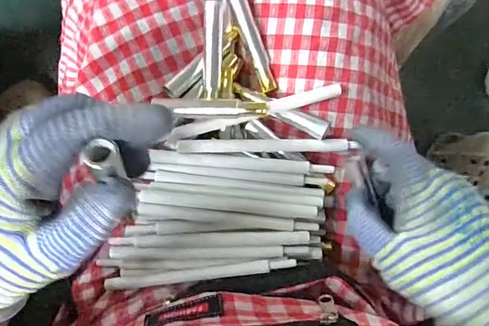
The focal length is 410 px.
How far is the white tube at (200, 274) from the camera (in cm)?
32.0
